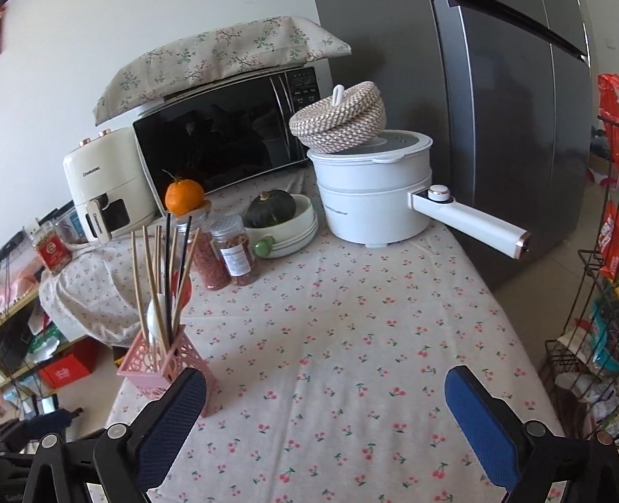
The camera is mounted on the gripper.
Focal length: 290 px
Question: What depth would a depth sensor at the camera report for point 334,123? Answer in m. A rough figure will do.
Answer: ~0.41 m.

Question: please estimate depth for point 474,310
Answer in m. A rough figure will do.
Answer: ~0.35 m.

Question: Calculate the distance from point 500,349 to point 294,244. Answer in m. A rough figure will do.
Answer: ~0.39 m.

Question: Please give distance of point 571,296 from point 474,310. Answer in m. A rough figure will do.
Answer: ~0.68 m.

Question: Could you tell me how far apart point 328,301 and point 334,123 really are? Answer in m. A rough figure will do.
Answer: ~0.28 m.

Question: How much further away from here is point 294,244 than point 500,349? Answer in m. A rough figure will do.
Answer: ~0.26 m.

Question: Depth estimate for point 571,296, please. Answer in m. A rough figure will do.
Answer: ~0.63 m.

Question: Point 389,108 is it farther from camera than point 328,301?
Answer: Yes.

